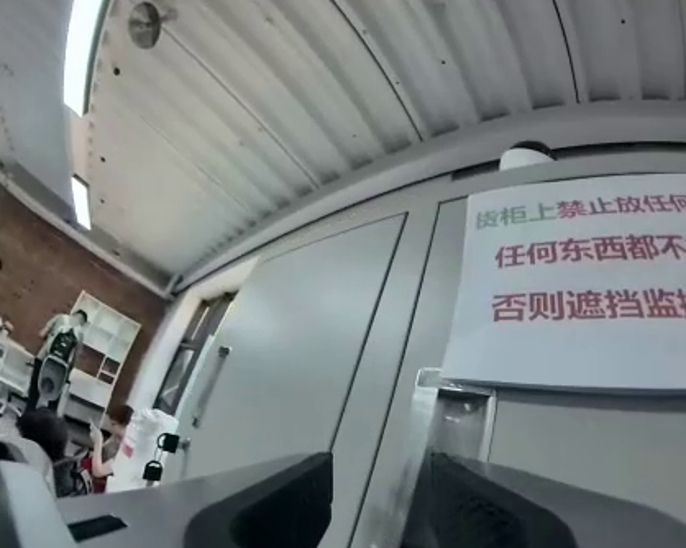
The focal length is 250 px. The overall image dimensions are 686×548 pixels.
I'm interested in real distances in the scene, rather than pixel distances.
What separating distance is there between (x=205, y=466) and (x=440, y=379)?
0.239 metres

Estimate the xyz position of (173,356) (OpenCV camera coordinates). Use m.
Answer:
(-2.450, 1.047, 3.104)

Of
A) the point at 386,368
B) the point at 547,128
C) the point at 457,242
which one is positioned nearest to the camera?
the point at 386,368

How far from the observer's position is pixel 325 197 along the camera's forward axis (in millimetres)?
1468

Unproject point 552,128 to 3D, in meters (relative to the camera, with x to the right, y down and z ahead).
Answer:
(0.741, -0.596, 0.714)

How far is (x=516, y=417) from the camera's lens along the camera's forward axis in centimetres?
7.5

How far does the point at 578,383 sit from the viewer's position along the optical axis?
0.065m

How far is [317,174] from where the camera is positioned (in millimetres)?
1598

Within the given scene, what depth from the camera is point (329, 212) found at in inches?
60.38

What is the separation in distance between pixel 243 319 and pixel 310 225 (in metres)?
1.372

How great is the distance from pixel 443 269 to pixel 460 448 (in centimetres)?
10.7

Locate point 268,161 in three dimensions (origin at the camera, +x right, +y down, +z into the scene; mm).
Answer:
(-492, -746, 1629)

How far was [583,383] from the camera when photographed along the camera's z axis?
0.064 m

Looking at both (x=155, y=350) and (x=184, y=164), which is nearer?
(x=184, y=164)

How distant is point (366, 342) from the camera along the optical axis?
15.6cm

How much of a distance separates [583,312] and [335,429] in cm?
14.5

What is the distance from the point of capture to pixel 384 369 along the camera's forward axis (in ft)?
0.435

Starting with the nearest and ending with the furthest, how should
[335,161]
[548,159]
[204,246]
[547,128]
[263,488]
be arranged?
[263,488]
[548,159]
[547,128]
[335,161]
[204,246]

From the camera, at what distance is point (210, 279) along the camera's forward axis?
2843mm

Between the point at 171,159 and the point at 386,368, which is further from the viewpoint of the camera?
the point at 171,159

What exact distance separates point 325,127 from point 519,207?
1.414 meters

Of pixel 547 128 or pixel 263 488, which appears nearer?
pixel 263 488

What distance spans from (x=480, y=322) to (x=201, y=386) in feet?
1.100
